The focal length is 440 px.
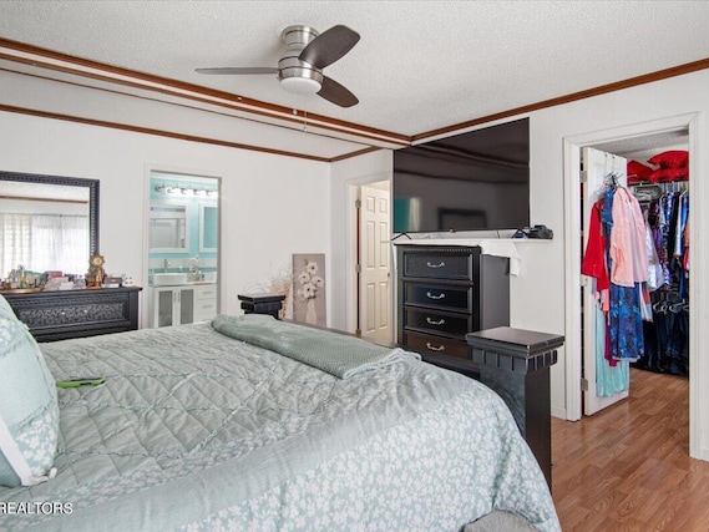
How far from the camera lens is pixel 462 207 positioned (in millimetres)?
3712

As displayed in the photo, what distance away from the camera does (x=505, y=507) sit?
4.47 ft

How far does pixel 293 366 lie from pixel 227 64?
78.6 inches

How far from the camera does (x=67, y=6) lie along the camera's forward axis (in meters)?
2.05

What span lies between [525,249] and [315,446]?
289 cm

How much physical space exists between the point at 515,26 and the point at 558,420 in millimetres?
2671

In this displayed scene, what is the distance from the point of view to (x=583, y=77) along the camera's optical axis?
2.85 meters

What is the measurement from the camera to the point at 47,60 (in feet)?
8.17

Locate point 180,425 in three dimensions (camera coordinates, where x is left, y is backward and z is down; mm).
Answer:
(453, -1136, 414)

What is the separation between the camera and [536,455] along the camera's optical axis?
4.98 ft

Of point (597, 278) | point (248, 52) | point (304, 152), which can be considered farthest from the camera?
point (304, 152)

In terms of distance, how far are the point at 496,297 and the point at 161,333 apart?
238 centimetres

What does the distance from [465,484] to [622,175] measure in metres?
3.29

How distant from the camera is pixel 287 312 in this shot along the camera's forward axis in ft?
17.0

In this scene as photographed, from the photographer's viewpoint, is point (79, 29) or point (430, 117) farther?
point (430, 117)

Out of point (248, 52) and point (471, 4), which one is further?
point (248, 52)

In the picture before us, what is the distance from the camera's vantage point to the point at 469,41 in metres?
2.36

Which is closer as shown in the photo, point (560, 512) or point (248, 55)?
point (560, 512)

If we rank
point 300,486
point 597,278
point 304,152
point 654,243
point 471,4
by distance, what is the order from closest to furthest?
point 300,486, point 471,4, point 597,278, point 654,243, point 304,152

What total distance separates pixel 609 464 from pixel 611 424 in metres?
0.68

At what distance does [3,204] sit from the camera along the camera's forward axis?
347 cm

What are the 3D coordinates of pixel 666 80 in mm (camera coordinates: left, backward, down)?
(-1962, -2734, -1169)

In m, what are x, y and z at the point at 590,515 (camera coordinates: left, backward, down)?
(-1.11, -2.05, 1.18)
